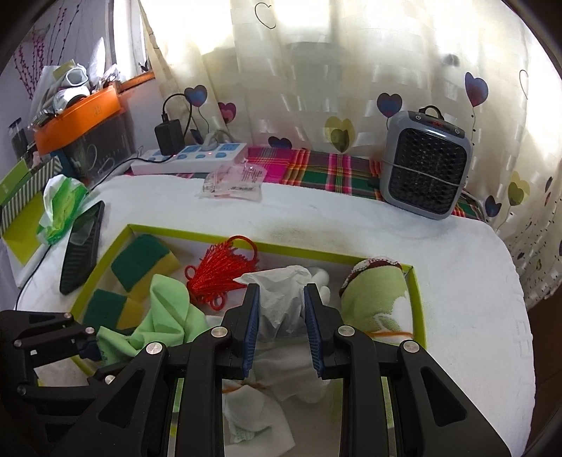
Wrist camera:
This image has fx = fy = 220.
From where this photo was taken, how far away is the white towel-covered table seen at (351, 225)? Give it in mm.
approximately 235 millimetres
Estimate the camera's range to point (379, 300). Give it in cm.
approximately 11.7 centimetres
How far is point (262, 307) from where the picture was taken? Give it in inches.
approximately 4.4 inches
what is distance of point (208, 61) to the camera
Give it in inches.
approximately 11.4 inches
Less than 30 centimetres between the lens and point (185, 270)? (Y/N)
Y
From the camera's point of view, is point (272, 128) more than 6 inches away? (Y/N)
Y
